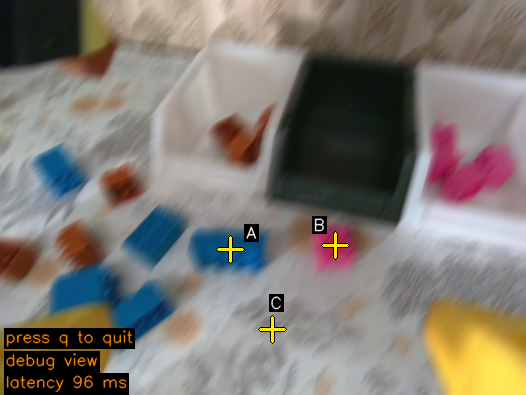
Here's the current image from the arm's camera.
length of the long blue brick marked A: 6 cm
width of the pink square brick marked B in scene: 3 cm
